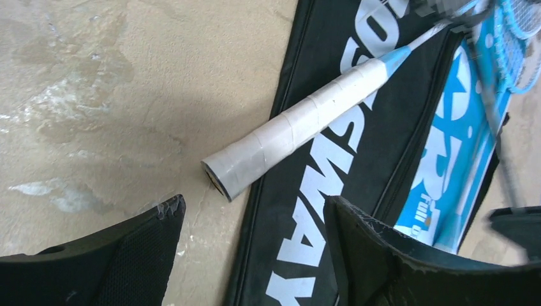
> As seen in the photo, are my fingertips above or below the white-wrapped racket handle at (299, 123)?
Below
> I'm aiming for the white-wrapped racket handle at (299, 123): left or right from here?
Right!
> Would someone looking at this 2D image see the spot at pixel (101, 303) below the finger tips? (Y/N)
Y
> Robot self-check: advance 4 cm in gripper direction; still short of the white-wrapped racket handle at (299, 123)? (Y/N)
Y
